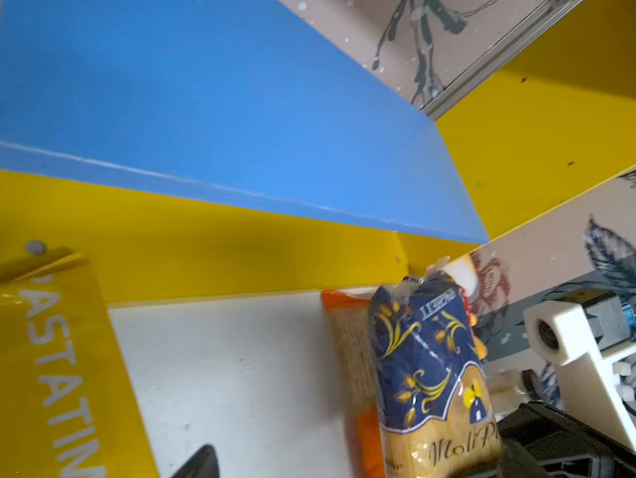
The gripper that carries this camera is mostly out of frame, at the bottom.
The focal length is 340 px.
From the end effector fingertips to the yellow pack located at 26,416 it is 16.1 cm.
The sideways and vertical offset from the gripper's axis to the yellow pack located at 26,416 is 14.9 cm left and 3.8 cm down.
